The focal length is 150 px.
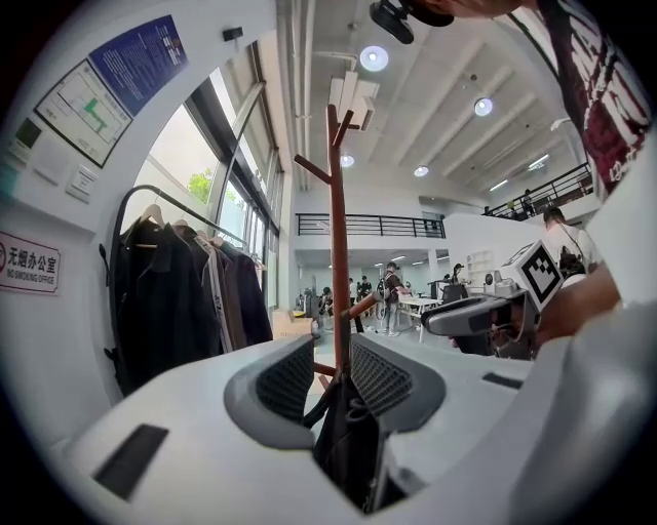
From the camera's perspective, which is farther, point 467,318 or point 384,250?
point 384,250

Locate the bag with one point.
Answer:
[348, 441]

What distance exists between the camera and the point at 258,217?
2.39 meters

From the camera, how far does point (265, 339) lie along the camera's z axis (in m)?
0.76

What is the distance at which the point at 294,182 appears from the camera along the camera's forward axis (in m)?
4.36

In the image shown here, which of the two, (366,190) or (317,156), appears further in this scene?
(366,190)

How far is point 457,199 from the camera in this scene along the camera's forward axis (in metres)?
5.52

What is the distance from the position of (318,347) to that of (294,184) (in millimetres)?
4462

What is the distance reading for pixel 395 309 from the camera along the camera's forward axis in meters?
3.14

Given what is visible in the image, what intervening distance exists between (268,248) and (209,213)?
1779 mm

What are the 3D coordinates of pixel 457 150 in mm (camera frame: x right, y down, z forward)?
(4580, -4012, 3914)

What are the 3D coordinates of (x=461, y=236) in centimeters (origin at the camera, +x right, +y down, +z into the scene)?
(486.8, -92.5, 471.1)

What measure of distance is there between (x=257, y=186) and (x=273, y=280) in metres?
2.13

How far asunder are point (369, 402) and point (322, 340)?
3.32 m

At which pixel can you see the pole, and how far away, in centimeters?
(339, 235), 28.9 centimeters

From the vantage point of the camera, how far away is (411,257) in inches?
224.81

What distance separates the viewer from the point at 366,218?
5.17m

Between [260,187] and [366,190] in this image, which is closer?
[260,187]

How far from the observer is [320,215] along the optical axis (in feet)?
16.30
